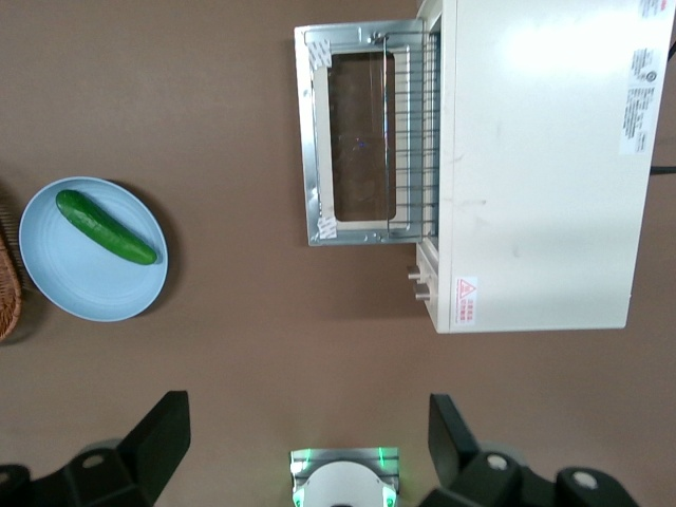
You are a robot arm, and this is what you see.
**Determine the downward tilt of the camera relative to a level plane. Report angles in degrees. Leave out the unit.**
75

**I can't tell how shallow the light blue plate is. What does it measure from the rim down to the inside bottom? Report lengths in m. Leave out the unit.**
0.02

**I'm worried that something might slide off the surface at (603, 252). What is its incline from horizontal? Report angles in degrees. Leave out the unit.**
1

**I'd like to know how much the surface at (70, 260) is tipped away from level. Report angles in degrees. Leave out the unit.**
1

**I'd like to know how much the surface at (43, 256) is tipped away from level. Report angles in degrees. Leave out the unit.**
29

